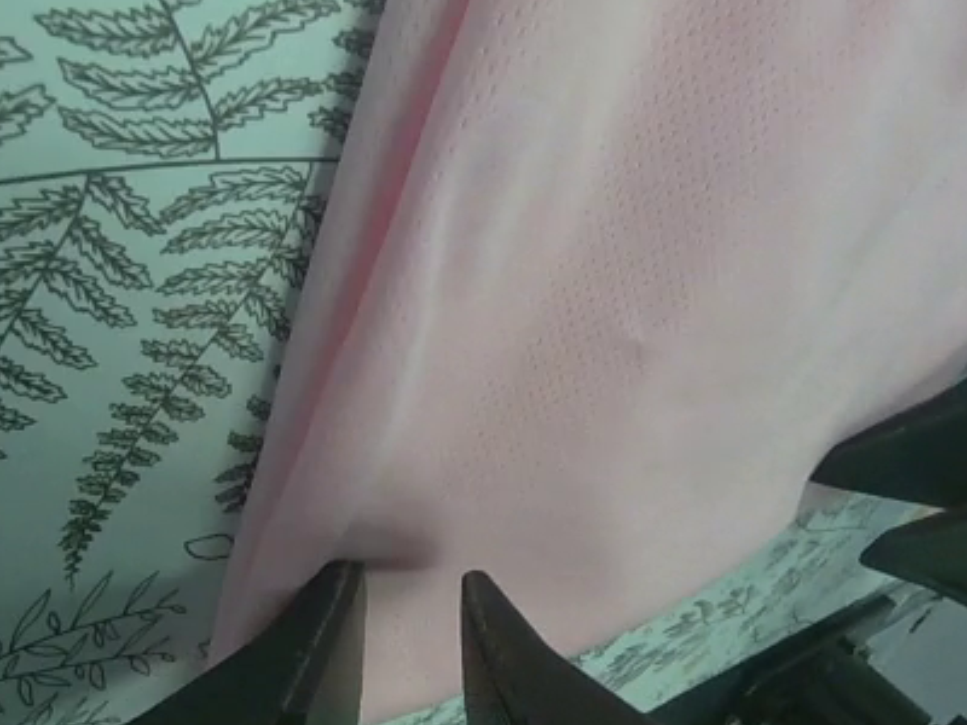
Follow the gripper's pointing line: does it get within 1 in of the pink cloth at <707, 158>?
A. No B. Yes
A
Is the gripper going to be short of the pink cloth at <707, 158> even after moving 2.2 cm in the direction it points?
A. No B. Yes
B
